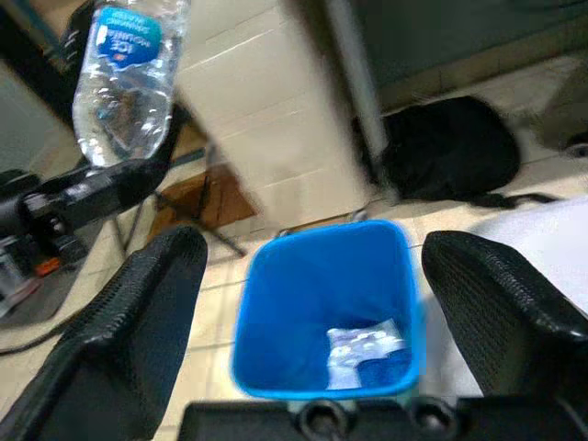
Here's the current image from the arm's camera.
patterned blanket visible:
false
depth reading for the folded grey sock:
not in this picture
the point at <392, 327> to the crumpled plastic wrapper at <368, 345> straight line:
6.2 cm
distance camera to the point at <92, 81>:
22.2 cm
